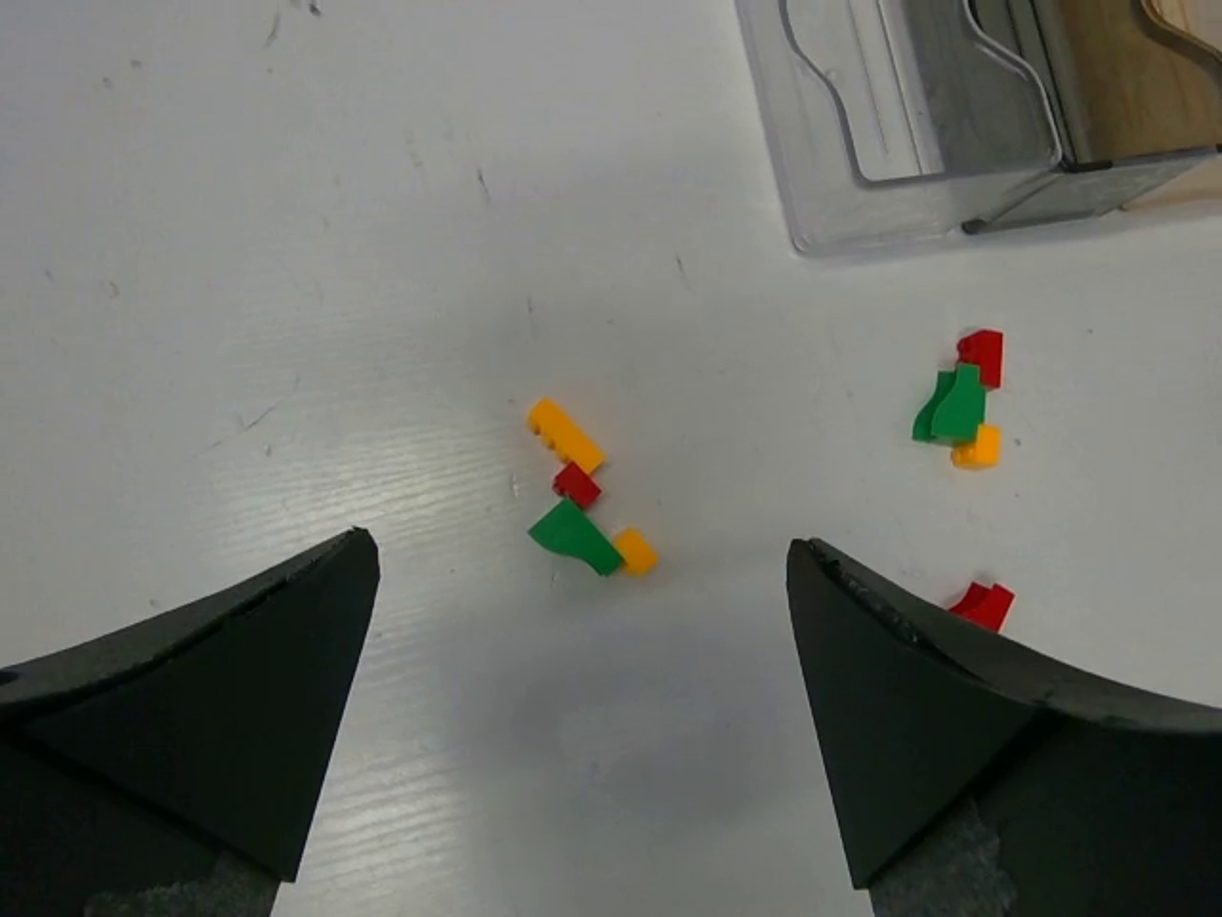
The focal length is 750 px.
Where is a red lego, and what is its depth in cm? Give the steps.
Position in the image: (982, 348)
Endpoints: (981, 331), (981, 383)
Size in pixels = 383 - 331 = 52 px
Physical size ≈ 2.2 cm
Depth = focal length · physical size / size in pixels = 750 · 2.2 / 52 = 31.7 cm
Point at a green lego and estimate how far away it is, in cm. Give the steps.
Position in the image: (566, 533)
Endpoints: (546, 513), (606, 574)
Size in pixels = √((606 - 546)² + (574 - 513)²) = 86 px
Physical size ≈ 3.1 cm
Depth = focal length · physical size / size in pixels = 750 · 3.1 / 86 = 27.0 cm
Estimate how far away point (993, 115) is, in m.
0.289
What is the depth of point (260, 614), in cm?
10.3
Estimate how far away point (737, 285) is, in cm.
30.8
